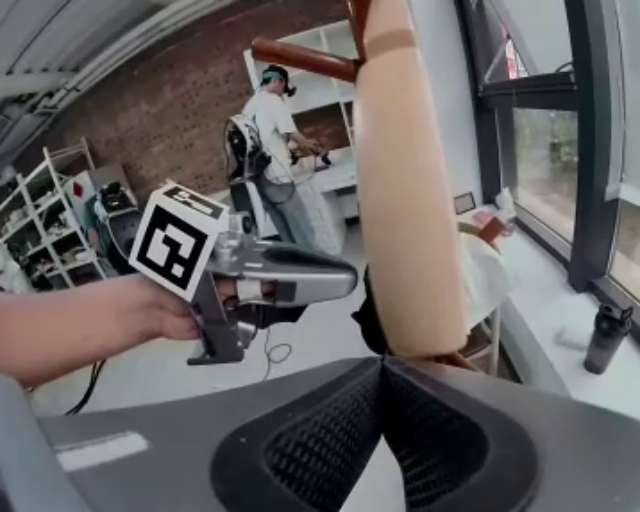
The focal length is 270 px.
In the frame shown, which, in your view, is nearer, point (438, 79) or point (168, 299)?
point (168, 299)

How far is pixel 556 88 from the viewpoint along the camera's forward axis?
1.805ft

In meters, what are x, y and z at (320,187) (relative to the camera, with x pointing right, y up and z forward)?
(-0.004, 0.556, 2.170)

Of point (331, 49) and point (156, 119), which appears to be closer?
point (331, 49)

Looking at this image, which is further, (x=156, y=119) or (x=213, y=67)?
(x=156, y=119)

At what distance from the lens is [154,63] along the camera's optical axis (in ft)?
7.952

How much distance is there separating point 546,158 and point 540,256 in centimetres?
55.9

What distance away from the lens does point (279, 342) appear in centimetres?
168.1

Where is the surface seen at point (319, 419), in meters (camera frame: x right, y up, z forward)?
(-0.002, -0.044, 0.070)

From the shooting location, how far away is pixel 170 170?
3.006 metres

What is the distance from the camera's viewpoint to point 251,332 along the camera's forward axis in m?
0.261

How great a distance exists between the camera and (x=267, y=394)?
0.078 meters

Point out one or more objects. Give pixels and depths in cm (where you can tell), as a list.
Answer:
- dark bottle (603, 339): 42.3 cm
- person (281, 160): 184.2 cm
- pale wooden hanger (406, 169)

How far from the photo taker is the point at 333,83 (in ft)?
6.777

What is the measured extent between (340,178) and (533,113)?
146.5 cm

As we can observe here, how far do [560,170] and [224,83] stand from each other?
9.598 ft

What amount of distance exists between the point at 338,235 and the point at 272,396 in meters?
2.406

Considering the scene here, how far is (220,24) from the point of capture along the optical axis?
212.2 centimetres
